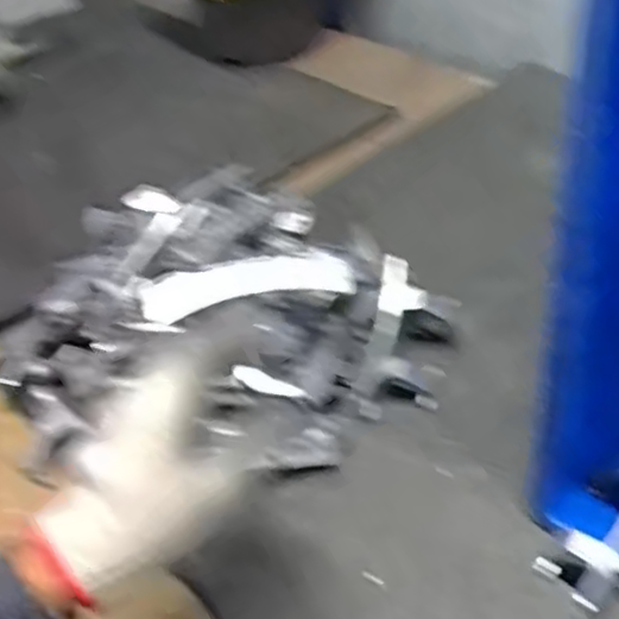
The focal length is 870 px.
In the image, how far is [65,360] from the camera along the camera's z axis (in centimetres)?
77.8

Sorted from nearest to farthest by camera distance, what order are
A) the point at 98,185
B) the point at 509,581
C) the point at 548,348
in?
the point at 548,348 → the point at 509,581 → the point at 98,185

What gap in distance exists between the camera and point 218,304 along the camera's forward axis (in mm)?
681

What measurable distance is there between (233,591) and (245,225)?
0.996 feet

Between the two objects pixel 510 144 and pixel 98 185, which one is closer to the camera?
pixel 510 144

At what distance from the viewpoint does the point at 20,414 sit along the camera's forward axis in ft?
2.484

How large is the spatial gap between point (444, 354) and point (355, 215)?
0.246 meters

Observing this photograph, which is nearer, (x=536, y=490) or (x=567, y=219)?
(x=567, y=219)

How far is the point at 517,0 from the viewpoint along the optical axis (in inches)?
48.30

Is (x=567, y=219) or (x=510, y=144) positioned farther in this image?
(x=510, y=144)

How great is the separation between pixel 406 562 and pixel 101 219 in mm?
439

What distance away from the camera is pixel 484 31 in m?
1.289

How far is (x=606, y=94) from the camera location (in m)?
0.422

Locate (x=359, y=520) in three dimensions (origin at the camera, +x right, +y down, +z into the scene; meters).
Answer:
(0.037, 0.158, 0.639)

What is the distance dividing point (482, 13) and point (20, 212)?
71.2 cm

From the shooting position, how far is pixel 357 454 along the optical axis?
2.273 ft

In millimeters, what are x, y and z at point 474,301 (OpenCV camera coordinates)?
(151, -8, 791)

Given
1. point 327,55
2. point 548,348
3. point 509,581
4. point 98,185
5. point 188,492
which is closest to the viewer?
point 188,492

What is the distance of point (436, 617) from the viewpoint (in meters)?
0.572

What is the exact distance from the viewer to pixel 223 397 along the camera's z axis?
2.134ft

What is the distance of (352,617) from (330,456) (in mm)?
139

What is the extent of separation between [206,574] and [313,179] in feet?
1.882

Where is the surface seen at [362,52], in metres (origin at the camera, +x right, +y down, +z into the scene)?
(0.077, -0.367, 1.257)
